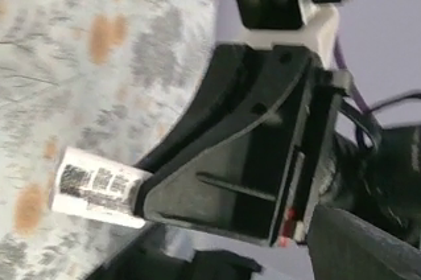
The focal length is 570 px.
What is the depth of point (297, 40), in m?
0.312
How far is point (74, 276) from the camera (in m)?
0.551
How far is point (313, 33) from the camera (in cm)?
30.8
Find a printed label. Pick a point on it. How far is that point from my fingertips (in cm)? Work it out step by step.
Where the fingertips would meet: at (148, 220), depth ≈ 14.9 cm
Printed label: at (100, 186), depth ≈ 21.6 cm
Ahead = object depth - fingertip depth = 21.6 - 14.9 = 6.7 cm
Right of the fingertips ≈ -1.9 cm
Down from the fingertips ≈ -0.4 cm
Straight-line distance = √(ahead² + right² + down²) = √(6.7² + (-1.9)² + (-0.4)²) = 7.0 cm
